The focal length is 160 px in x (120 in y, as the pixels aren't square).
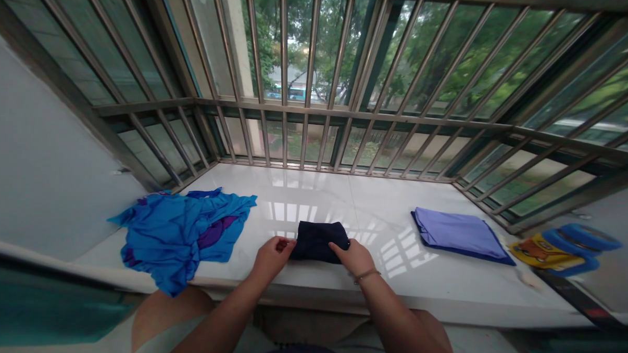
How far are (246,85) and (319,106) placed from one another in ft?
5.416

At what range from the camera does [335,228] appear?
55.4cm

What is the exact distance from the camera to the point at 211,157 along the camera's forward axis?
0.936 metres

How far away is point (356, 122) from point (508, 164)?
30.68 inches

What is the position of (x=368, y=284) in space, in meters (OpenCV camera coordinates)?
(0.118, 0.311, 0.359)

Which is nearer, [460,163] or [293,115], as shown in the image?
[293,115]

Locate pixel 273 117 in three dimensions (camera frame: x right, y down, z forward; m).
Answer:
(-0.198, -0.384, 0.778)

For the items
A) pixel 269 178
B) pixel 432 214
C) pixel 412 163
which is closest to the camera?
pixel 432 214

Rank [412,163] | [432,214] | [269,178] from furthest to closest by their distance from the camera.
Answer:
[269,178] → [412,163] → [432,214]

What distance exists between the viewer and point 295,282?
442 millimetres

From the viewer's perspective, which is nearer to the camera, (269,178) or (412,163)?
(412,163)

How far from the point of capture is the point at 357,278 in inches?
15.09

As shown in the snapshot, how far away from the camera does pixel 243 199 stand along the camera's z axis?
68.3cm

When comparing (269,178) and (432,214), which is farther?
(269,178)

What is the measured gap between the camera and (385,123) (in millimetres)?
750

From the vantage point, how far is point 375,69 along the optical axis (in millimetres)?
618

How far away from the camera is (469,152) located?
2.856ft

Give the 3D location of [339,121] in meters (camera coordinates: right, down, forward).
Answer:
(0.121, -0.352, 0.780)

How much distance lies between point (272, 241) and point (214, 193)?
422 millimetres

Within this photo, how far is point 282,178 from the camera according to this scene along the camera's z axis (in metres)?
1.070

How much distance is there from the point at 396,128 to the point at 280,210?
117.8 cm

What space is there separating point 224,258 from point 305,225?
26.5 cm

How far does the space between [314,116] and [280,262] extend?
0.763m
